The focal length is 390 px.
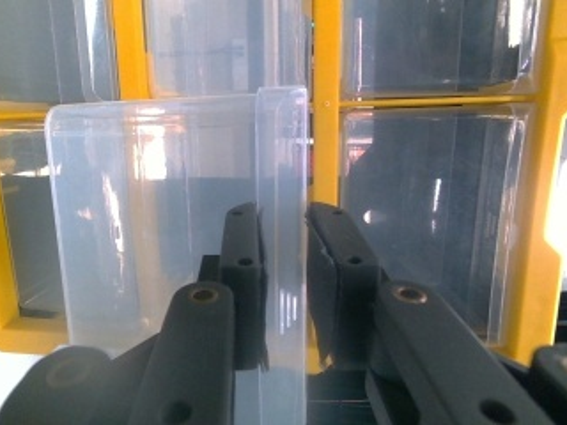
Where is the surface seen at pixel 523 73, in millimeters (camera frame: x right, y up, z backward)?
(103, 60, -174)

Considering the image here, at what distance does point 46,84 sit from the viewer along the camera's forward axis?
19.3cm

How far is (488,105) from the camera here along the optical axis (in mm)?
180

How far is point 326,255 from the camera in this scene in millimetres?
87

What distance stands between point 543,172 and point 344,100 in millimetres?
91

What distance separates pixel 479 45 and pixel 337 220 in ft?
0.422

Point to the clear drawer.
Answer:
(142, 220)

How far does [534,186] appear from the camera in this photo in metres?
0.177

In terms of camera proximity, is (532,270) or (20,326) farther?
(20,326)

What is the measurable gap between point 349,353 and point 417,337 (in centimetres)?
2.4

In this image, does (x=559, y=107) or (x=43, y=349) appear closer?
(x=559, y=107)

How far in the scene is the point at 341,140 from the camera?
187 millimetres

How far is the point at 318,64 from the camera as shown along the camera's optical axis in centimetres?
17.4

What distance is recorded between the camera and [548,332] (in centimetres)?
18.9

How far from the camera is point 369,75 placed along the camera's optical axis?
181mm

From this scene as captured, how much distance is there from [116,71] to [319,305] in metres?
0.158

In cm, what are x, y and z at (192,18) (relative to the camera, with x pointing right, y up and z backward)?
(-4.4, 9.3, -18.1)

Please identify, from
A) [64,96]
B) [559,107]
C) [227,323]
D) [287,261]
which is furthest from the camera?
[64,96]
